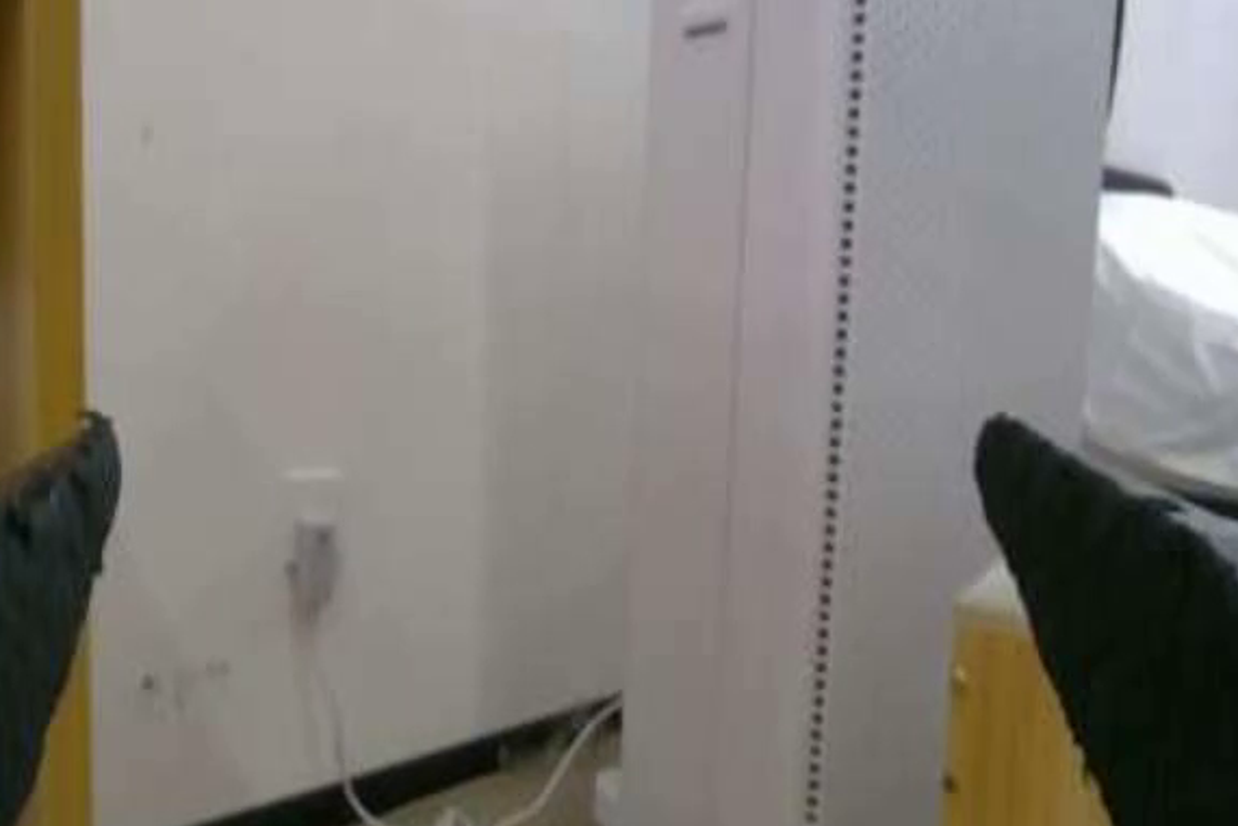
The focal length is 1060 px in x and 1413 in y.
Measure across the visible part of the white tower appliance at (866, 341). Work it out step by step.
Physical size ≈ 58.0 cm
Opposite edges: (636, 327), (1082, 355)
Apparent size = √((1082 - 636)² + (355 - 327)²) = 447 px
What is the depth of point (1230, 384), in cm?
195.1
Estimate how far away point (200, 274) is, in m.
1.32
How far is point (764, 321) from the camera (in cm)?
113.4
